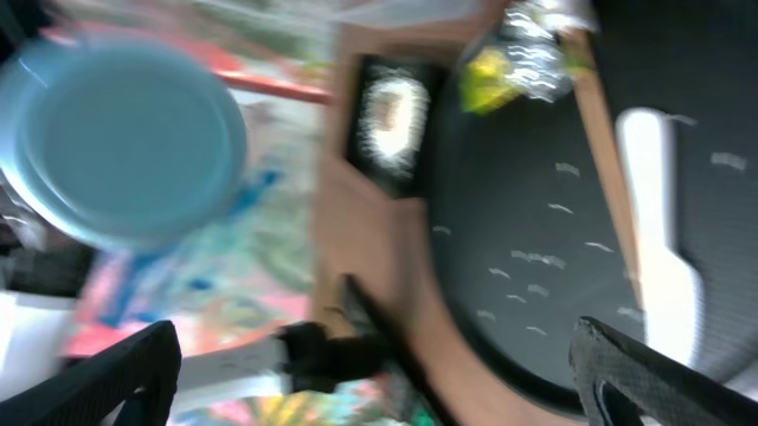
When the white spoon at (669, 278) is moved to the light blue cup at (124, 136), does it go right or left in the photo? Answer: left
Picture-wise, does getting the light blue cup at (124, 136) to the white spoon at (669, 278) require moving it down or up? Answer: down
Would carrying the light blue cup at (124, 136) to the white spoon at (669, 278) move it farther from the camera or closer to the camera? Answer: farther
